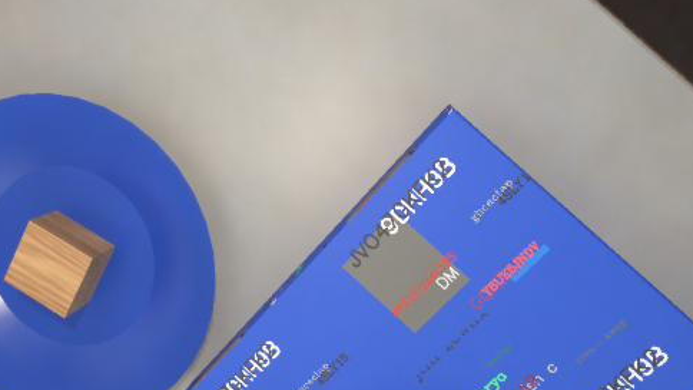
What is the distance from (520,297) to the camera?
258 millimetres

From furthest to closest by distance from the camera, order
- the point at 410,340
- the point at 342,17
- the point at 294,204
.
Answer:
the point at 294,204, the point at 342,17, the point at 410,340

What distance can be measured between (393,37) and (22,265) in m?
0.226

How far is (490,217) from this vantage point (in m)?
0.253

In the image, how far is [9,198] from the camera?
0.329 m

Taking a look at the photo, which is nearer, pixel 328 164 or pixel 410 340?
pixel 410 340

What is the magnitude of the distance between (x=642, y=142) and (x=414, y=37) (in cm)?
11.5

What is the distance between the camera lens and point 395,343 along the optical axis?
27.0 cm

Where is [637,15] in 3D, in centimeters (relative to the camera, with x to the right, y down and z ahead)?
(48.8, -30.2, 102.5)

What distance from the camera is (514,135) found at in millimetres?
290

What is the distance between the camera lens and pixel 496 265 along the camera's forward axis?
10.12 inches

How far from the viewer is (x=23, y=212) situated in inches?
12.96

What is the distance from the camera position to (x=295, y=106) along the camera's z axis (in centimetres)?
30.1

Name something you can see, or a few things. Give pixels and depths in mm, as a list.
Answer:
- box [468, 324]: 263 mm
- block [59, 263]: 305 mm
- plate [99, 194]: 321 mm

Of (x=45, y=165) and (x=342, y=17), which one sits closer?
(x=342, y=17)

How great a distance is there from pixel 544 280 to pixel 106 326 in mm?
236

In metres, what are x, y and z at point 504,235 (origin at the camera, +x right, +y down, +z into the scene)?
(0.066, 0.017, 0.254)

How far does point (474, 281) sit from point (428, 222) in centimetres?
3.2
